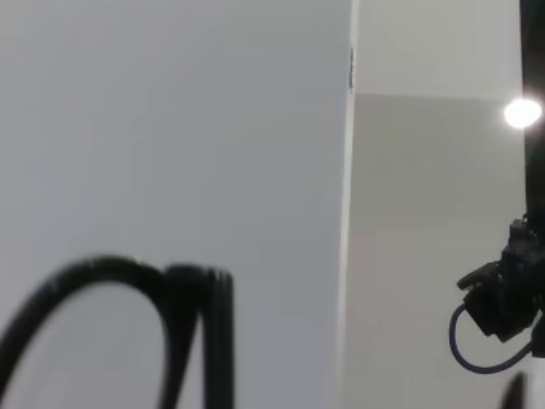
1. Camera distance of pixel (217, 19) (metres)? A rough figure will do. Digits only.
0.92
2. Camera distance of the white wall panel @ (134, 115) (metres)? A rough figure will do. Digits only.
0.88
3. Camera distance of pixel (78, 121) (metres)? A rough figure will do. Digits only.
0.88
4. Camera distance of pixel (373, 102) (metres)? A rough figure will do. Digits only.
2.14
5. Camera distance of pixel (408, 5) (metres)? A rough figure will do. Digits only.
2.24
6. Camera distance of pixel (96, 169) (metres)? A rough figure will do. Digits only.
0.86
